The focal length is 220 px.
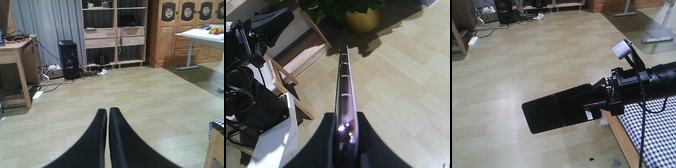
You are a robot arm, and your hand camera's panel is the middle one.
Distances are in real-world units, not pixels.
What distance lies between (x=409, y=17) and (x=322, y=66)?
2.628ft

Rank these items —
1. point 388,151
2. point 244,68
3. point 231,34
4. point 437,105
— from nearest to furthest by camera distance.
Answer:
point 388,151
point 231,34
point 244,68
point 437,105

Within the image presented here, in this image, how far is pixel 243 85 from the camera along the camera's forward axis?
454 mm

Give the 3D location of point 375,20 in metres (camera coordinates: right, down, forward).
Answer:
(0.308, -0.517, 1.772)

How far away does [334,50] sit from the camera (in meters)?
1.91

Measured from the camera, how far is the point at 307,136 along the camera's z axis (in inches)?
59.65

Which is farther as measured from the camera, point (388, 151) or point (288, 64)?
point (288, 64)

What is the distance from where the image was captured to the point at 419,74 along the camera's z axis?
136.3 cm

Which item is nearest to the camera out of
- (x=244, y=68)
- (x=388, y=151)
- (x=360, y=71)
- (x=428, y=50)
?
(x=388, y=151)

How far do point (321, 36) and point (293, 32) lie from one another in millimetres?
363

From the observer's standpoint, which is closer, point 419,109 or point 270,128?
point 270,128

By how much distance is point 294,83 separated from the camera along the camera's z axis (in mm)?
1886

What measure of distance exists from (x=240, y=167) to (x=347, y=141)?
1.83 meters

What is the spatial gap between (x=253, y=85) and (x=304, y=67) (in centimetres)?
146.1

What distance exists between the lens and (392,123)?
1257 mm

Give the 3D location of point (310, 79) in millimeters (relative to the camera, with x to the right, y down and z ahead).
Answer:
(-228, -41, 1848)

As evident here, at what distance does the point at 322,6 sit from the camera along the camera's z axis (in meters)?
1.44

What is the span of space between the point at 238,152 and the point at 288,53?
0.94m

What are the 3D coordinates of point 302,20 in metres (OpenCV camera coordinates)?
(-0.325, -0.592, 2.044)

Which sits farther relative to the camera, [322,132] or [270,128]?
[270,128]

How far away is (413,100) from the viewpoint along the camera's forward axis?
1281 millimetres

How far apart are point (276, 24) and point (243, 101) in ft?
0.63

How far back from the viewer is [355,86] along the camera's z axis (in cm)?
153.7
